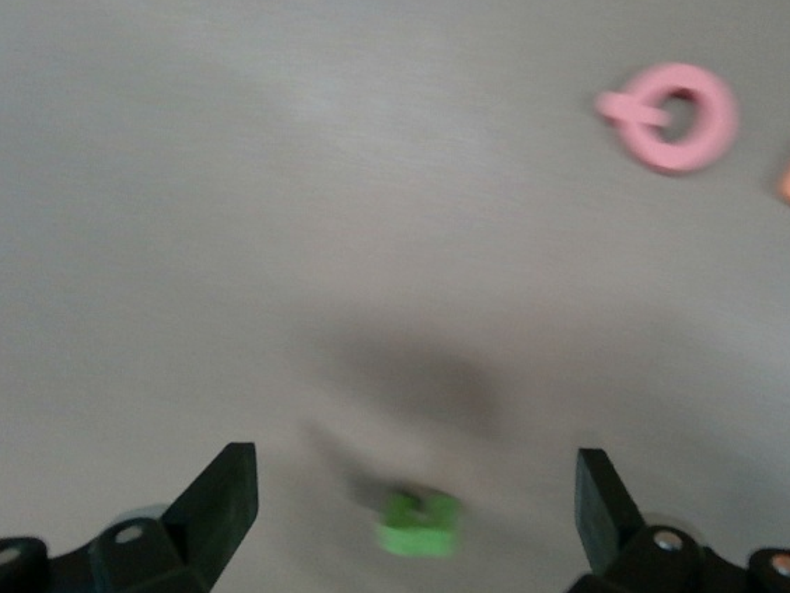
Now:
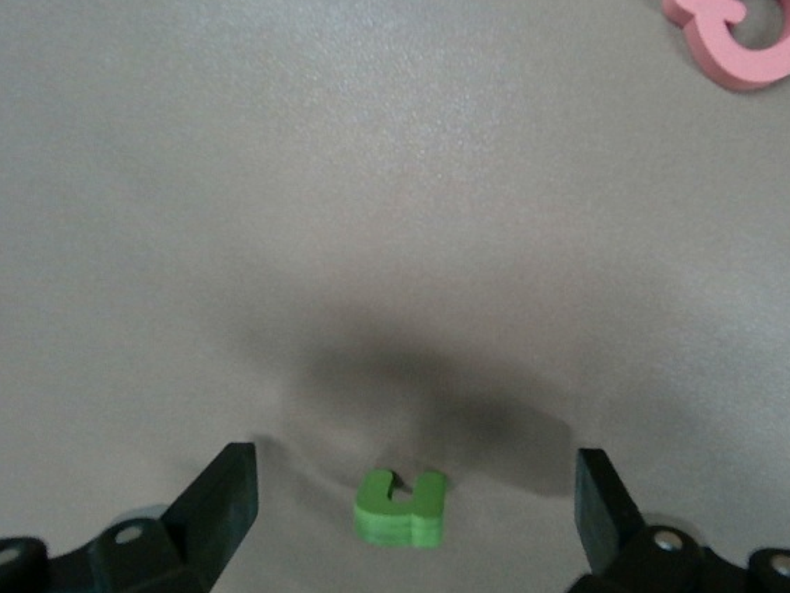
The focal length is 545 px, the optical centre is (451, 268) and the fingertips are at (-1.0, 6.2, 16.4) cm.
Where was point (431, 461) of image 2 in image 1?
[444, 477]
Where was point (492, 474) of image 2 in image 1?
[502, 487]
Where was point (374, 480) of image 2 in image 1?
[393, 498]
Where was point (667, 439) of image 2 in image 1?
[665, 448]
